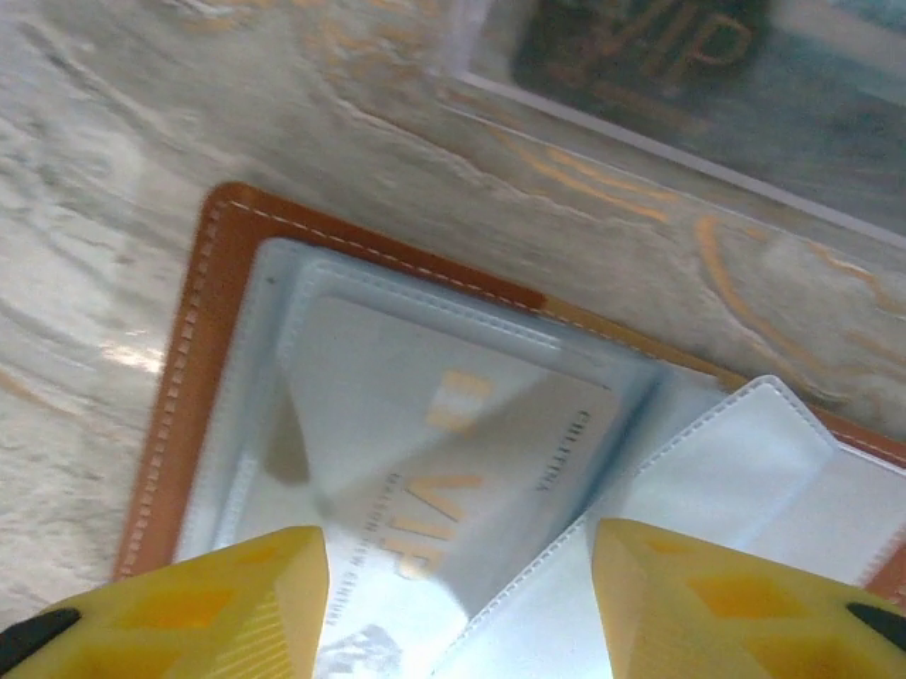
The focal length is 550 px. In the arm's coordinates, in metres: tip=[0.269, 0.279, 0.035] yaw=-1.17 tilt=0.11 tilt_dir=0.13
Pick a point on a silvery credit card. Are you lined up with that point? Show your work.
Silvery credit card: at (442, 456)
Where the gripper would land: (458, 506)
Error right in the picture ≈ -0.002 m
Error up in the picture ≈ 0.011 m
Picture right, in the arm's axes = (cos(yaw), sin(yaw)) = (cos(-1.17), sin(-1.17)) = (0.390, -0.921)
Picture up, in the arm's axes = (-sin(yaw), cos(yaw)) = (0.921, 0.390)
Move = error right × picture right + error up × picture up = -0.002 × (0.390, -0.921) + 0.011 × (0.921, 0.390) = (0.009, 0.006) m
Goal = tip + move = (0.269, 0.279) + (0.009, 0.006) = (0.278, 0.285) m
Length of the move = √(0.009² + 0.006²) = 0.011 m
Lined up (within 0.02 m)? 0.011 < 0.02, so yes
